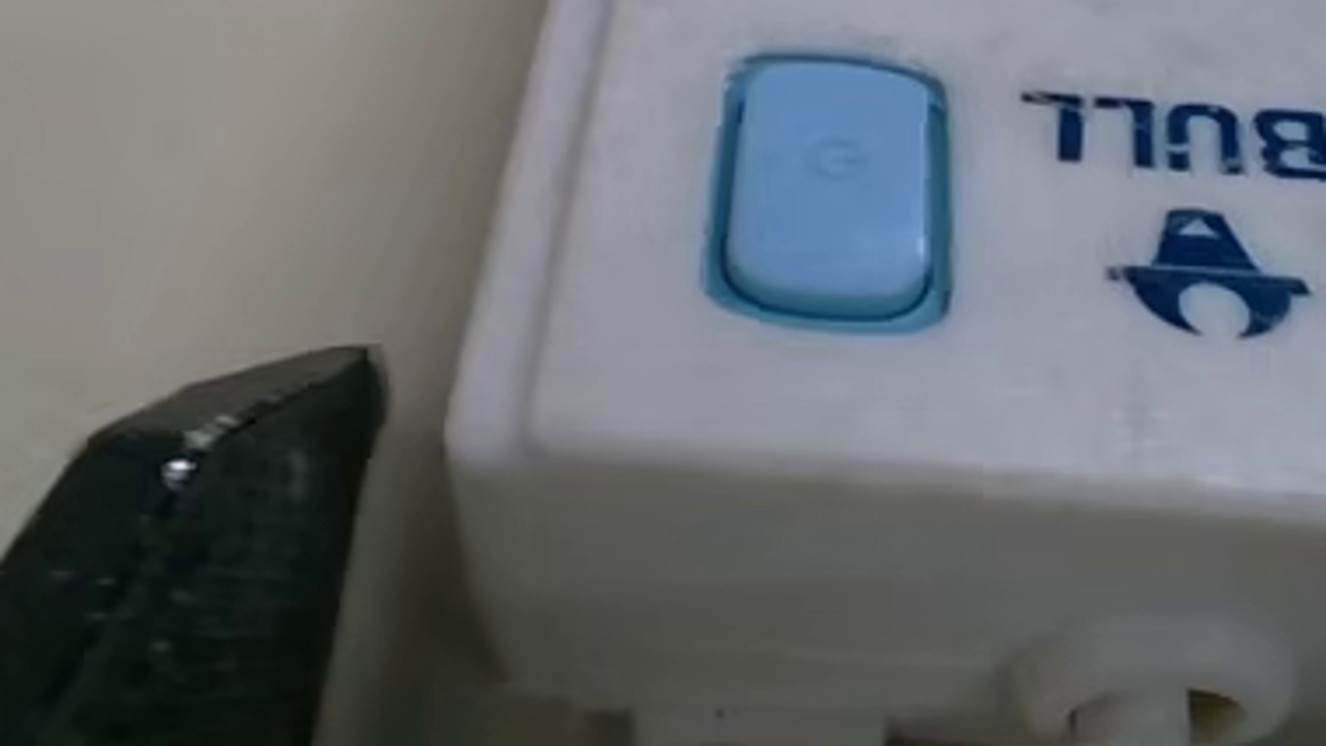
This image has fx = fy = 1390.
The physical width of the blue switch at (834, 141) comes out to 0.013 m.
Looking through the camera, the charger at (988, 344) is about 0.070 m away.
